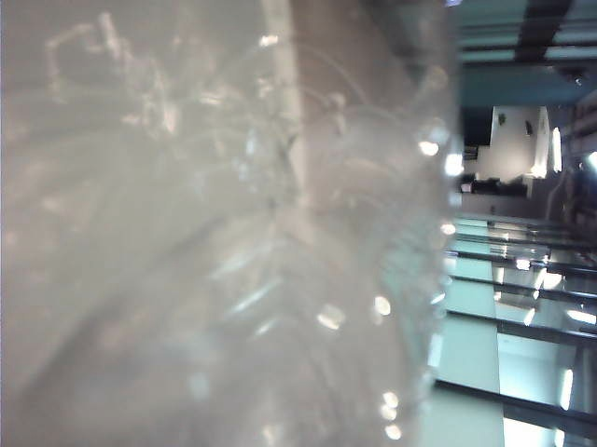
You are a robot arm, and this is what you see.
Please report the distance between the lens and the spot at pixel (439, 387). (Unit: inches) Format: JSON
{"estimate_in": 78.2}
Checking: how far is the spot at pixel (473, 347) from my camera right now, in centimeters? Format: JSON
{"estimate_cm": 243.5}
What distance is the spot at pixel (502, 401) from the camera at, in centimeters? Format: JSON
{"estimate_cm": 188.6}
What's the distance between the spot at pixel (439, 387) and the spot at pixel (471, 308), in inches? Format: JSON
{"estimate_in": 49.5}
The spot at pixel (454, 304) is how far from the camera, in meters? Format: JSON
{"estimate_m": 3.176}
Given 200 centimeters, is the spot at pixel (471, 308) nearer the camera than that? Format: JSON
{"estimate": false}
